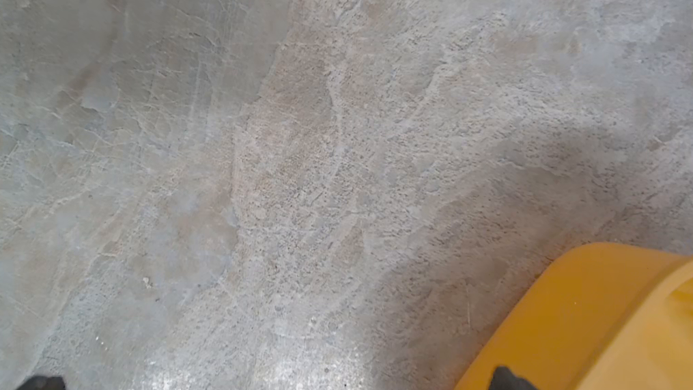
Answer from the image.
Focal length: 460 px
Test item: indicate whether the yellow storage box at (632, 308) is located left or right of the gripper.
(A) left
(B) right
B
What's the approach-axis offset to the yellow storage box from the fingertips?
(A) 5.6 centimetres
(B) 3.2 centimetres
A
